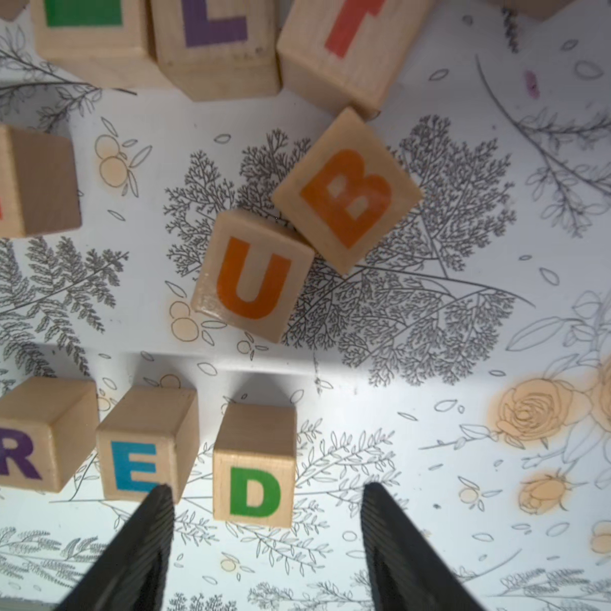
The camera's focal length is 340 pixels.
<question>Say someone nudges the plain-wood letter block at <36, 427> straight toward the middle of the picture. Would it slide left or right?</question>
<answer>right</answer>
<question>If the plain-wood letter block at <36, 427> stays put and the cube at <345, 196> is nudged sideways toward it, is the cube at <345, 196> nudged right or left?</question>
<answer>left</answer>
